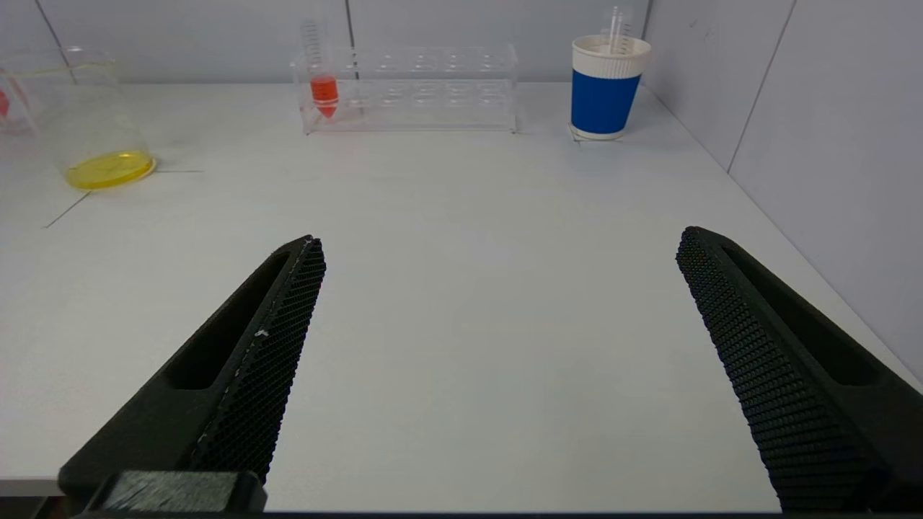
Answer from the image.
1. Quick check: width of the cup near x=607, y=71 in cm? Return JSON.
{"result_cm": 6.3}
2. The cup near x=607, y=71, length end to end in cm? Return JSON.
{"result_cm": 8.8}
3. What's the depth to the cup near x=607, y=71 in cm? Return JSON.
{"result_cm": 45.0}
